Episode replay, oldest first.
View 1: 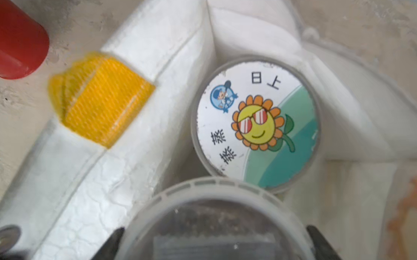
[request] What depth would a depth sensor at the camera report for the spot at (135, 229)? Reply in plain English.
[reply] 0.090 m from the camera.
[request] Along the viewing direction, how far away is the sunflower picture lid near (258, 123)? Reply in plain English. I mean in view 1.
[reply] 0.159 m.
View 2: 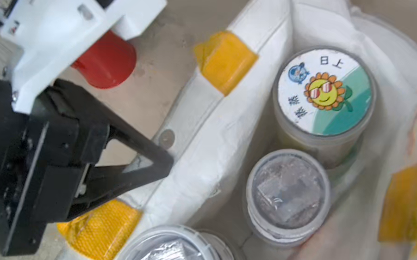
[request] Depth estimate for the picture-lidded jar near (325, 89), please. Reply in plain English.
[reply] 0.250 m, roughly.
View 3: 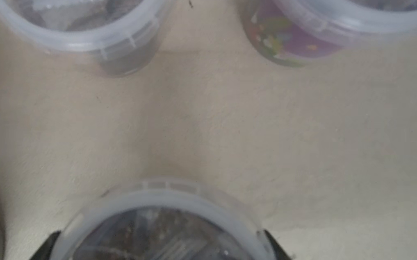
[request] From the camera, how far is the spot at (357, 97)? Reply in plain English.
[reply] 0.162 m, roughly.
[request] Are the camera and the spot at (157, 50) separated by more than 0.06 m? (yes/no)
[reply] Yes
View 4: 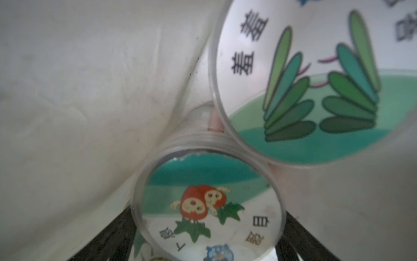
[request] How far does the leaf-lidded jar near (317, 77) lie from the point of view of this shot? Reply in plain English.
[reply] Approximately 0.054 m.
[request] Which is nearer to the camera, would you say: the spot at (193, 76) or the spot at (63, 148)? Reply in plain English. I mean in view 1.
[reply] That's the spot at (63, 148).
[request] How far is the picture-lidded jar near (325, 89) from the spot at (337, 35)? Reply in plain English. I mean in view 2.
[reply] Best guess: 0.042 m.
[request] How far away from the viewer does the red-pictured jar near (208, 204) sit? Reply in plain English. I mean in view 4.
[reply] It's 0.075 m away.
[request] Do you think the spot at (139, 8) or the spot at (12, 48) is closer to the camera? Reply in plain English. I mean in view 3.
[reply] The spot at (139, 8) is closer to the camera.
